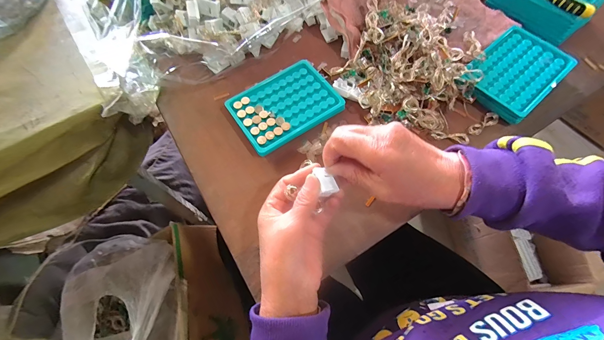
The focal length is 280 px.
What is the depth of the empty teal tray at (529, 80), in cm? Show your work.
Opposite edges: (484, 107), (549, 42)
Real size ≈ 12.3 cm
Size in pixels = √((549 − 484)² + (107 − 42)²) = 92 px
Distance = focal length × real size / size in pixels = 280 × 12.3 / 92 = 37.4 cm
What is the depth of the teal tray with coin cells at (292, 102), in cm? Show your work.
Opposite edges: (241, 131), (327, 81)
Real size ≈ 13.3 cm
Size in pixels = √((327 − 241)² + (131 − 81)²) = 99 px
Distance = focal length × real size / size in pixels = 280 × 13.3 / 99 = 37.6 cm
